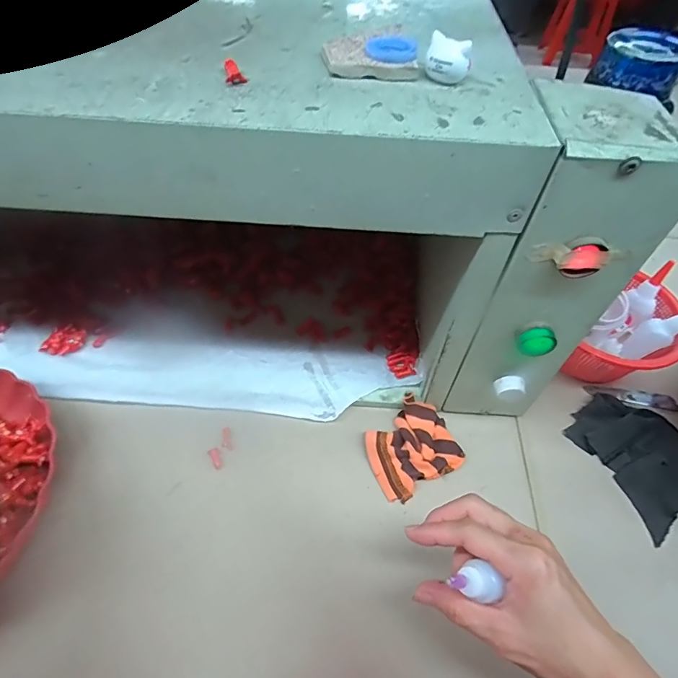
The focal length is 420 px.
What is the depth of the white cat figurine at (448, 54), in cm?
23.9
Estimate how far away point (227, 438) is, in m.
0.41
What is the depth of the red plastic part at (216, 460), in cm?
40.5
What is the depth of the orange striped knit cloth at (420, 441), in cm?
41.1
